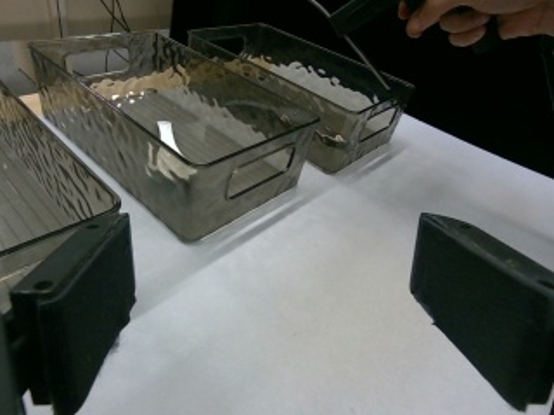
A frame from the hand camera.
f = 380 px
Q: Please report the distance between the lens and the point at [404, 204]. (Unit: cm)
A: Roughly 41.0 cm from the viewpoint.
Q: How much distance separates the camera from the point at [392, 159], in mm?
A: 483 mm, roughly.
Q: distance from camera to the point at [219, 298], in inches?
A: It's roughly 10.4 in from the lens.
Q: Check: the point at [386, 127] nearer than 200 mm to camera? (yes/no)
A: no
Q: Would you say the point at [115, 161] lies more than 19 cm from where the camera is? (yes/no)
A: yes
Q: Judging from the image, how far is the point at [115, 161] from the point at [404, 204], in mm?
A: Straight line: 293 mm.
